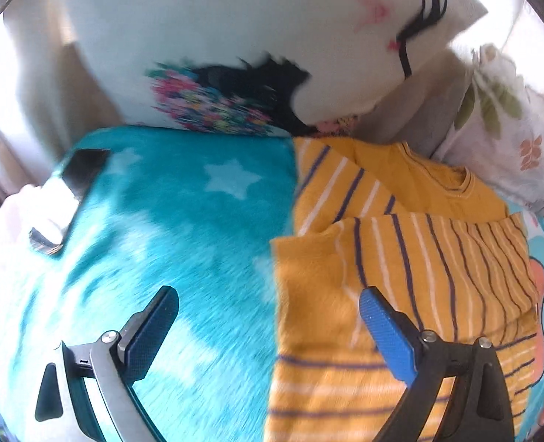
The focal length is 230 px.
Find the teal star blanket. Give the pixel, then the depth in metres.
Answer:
(168, 212), 0.197 metres

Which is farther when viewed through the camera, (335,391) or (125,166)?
(125,166)

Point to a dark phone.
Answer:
(83, 170)

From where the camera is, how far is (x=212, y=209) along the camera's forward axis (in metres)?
0.20

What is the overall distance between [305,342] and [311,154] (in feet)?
0.55

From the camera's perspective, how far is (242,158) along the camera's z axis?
9.43 inches

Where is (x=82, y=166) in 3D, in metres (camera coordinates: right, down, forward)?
(-0.249, -0.073, 0.215)

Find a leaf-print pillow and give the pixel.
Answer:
(501,131)

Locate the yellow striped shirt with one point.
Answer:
[401,242]

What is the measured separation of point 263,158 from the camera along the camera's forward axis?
24.2 cm

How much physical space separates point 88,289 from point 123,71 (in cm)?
20.4

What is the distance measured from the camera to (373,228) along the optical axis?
0.17 meters

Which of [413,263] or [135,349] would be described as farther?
[413,263]

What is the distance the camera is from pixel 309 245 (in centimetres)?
15.6

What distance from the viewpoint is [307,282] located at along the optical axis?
0.493 ft

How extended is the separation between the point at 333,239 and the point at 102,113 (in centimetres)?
37.0

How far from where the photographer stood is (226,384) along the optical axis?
0.13 meters

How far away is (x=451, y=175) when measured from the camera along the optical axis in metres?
0.26

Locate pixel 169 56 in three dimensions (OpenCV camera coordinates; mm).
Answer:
(-80, -131, 131)

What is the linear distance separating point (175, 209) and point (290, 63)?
0.16m

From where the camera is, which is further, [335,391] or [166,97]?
[166,97]
